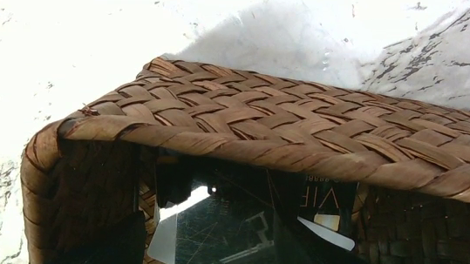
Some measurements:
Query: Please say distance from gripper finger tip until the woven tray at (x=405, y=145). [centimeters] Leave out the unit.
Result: 8.8
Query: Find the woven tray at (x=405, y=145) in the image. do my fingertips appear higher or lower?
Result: lower
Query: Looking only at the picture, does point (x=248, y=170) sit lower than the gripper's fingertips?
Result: no
